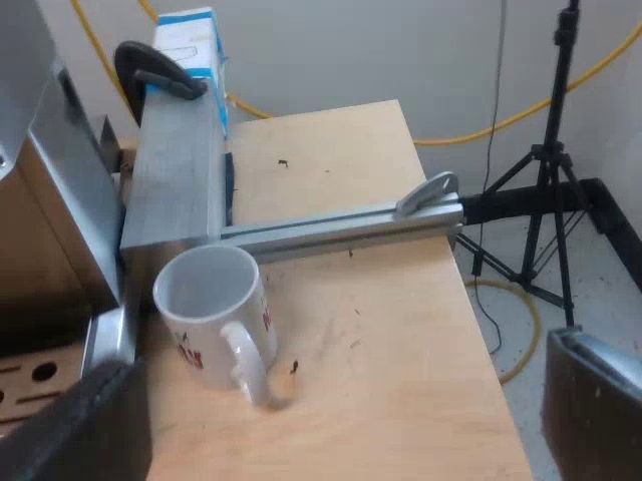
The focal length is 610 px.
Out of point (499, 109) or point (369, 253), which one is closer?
point (369, 253)

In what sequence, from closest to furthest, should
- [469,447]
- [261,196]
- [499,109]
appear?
1. [469,447]
2. [261,196]
3. [499,109]

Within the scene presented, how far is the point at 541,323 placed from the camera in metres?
1.506

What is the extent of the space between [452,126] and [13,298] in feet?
4.019

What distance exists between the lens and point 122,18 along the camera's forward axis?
4.027 ft

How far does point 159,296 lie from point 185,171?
0.176 metres

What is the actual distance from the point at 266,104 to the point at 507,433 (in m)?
1.118

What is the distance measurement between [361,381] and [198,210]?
0.696ft

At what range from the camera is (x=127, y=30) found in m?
1.245

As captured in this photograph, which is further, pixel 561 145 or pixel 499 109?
pixel 499 109

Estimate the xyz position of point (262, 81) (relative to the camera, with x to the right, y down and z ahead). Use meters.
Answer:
(-0.153, -0.385, 1.387)

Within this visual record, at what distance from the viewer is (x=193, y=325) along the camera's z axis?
446mm

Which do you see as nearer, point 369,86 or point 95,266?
point 95,266

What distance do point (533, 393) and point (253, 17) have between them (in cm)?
100.6

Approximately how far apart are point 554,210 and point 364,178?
904mm

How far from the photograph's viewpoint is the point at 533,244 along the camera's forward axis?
1529 mm

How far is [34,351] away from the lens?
0.491m

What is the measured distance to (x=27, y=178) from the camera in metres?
0.424

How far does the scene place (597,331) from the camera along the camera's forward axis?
147.8 cm

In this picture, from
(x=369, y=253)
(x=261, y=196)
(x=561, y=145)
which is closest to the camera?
(x=369, y=253)

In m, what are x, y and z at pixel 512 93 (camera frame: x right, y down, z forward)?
(0.438, -0.381, 1.484)

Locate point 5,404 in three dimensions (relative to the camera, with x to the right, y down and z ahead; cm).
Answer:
(-23.9, 11.3, 45.5)

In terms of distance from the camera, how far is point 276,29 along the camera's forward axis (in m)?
1.300
